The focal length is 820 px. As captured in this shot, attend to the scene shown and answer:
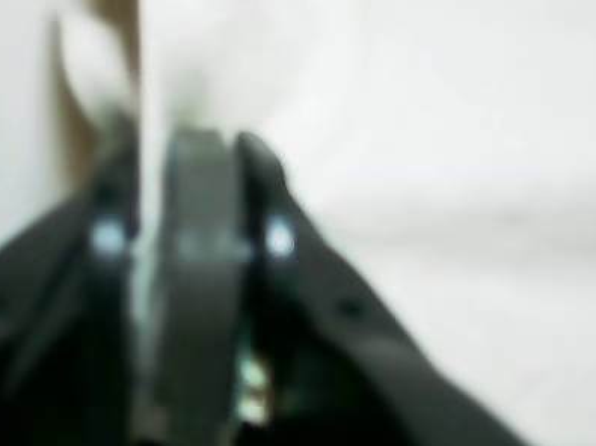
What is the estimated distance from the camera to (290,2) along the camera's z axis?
6.17 inches

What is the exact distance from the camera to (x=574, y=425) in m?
0.171

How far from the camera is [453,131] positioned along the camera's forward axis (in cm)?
16.5

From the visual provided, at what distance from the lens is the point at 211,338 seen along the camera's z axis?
0.101 metres

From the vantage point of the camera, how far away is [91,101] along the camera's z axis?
16.7 cm

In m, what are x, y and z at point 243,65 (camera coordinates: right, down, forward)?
(-0.011, -0.029, 0.153)

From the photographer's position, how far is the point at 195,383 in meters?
0.102

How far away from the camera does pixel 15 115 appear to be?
17.3 cm

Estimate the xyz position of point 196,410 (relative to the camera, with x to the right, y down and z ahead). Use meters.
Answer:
(-0.013, 0.024, 0.103)

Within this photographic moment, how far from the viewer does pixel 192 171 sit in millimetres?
108

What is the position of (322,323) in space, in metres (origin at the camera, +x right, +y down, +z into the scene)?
(0.002, 0.011, 0.088)

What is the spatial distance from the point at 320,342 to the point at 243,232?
0.021 metres

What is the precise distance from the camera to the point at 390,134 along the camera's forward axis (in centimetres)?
16.2
